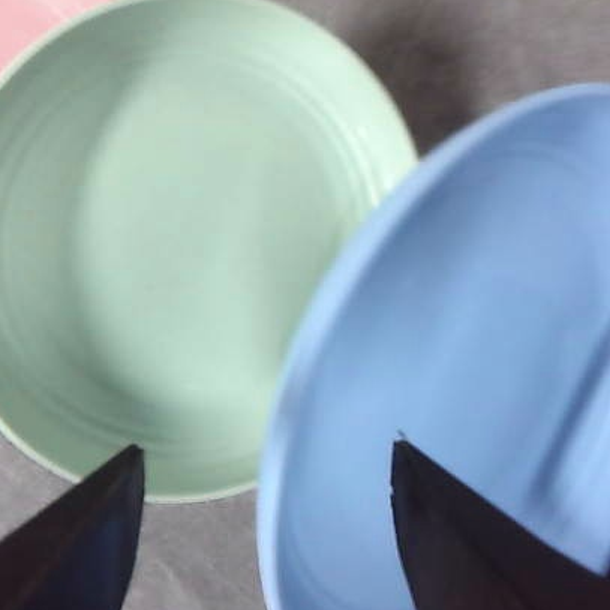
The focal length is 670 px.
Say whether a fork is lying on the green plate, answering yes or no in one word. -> No
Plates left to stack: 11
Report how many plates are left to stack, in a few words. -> 11 plates
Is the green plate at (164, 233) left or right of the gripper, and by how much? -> 4.1 cm left.
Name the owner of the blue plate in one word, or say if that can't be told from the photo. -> Unknown
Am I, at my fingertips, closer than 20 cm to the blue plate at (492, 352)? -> Yes.
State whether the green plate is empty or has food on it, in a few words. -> It is empty
